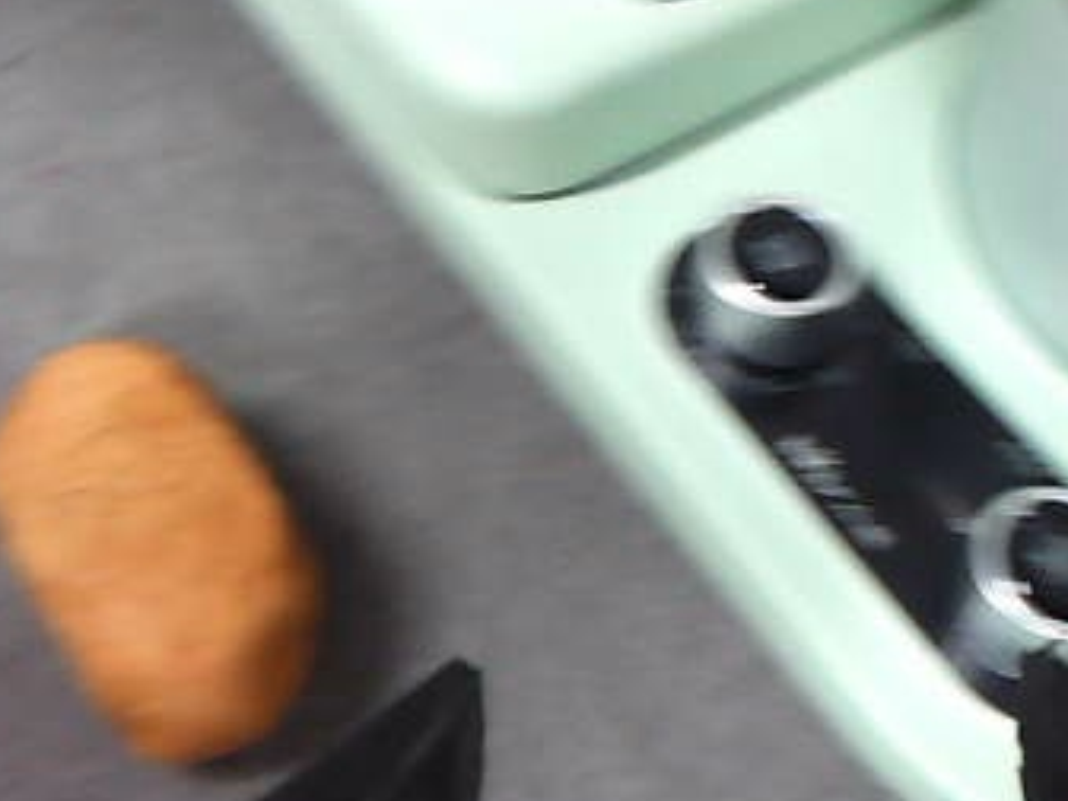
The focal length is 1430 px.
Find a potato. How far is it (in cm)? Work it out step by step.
Position in the image: (160, 554)
Opposite edges: (48, 357), (262, 733)
Size in the image = √((262 - 48)² + (733 - 357)²) = 433 px
Real size ≈ 9.2 cm
Distance from the camera = focal length · real size / size in the image = 1430 · 9.2 / 433 = 30.4 cm
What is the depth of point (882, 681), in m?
0.273
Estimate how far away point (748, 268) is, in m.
0.299
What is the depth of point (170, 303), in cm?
36.5
